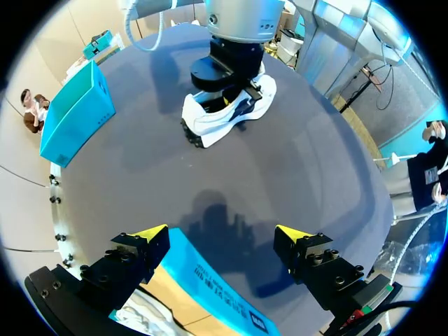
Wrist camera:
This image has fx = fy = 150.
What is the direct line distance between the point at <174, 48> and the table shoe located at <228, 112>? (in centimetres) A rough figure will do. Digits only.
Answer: 54
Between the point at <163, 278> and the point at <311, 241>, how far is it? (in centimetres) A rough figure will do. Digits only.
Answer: 32
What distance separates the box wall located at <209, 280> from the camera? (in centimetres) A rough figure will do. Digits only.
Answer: 20
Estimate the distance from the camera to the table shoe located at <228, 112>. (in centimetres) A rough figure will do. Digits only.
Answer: 28
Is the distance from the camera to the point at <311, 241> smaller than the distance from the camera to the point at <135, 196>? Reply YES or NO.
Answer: YES.
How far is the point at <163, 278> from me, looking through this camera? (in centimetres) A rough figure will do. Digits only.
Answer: 24
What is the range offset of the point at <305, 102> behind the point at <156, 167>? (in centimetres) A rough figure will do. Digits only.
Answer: 8
